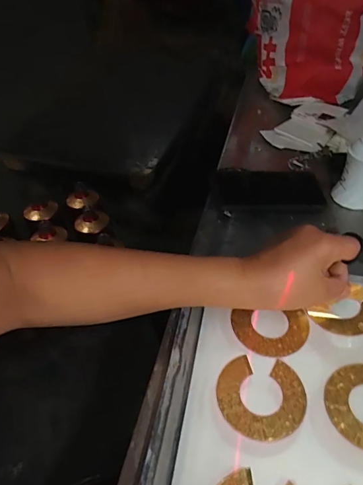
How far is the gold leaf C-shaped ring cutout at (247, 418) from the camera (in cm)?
38.9
